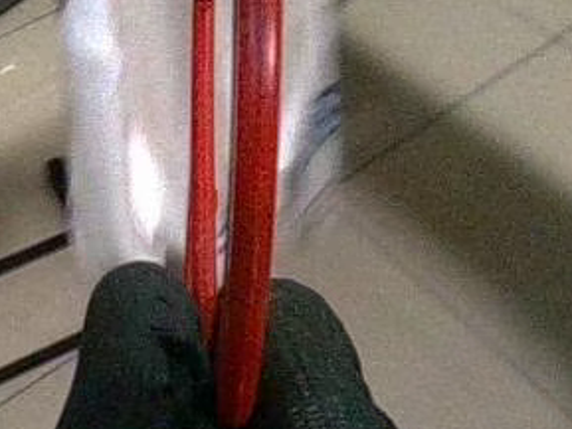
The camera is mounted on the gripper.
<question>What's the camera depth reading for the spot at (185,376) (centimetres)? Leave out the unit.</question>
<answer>6.6</answer>
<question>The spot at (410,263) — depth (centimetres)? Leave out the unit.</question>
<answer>106.8</answer>
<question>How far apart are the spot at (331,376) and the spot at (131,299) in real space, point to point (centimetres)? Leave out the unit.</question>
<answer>2.0</answer>
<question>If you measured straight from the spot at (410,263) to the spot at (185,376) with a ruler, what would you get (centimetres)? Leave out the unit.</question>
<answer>101.7</answer>
